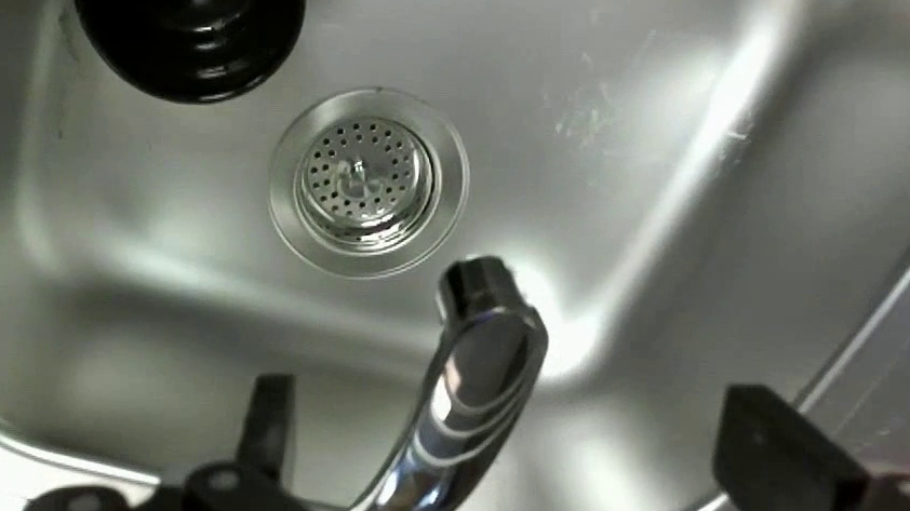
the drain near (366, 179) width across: 0.119 m.
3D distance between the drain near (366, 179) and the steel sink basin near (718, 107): 0.214 m.
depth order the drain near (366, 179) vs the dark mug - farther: The drain.
